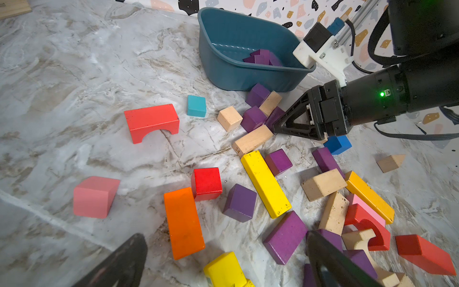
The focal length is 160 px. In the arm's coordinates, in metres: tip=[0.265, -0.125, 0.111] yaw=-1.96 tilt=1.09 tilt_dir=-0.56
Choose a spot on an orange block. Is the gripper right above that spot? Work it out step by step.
Orange block: at (184, 224)
Going straight down, the gripper lands at: (204, 247)
Offset right in the image ≈ -0.021 m
Offset up in the image ≈ 0.017 m
Image right, in the arm's axes = (cos(yaw), sin(yaw)) = (cos(-1.96), sin(-1.96)) = (-0.379, -0.925)
Image up, in the arm's axes = (-sin(yaw), cos(yaw)) = (0.925, -0.379)
Move = offset right × image right + offset up × image up = -0.021 × (-0.379, -0.925) + 0.017 × (0.925, -0.379) = (0.024, 0.013) m
Goal = tip + move = (0.265, -0.125) + (0.024, 0.013) = (0.289, -0.112) m
Distance to move = √(0.024² + 0.013²) = 0.027 m
Lined up (within 0.02 m)? 0.027 ≥ 0.02, so no
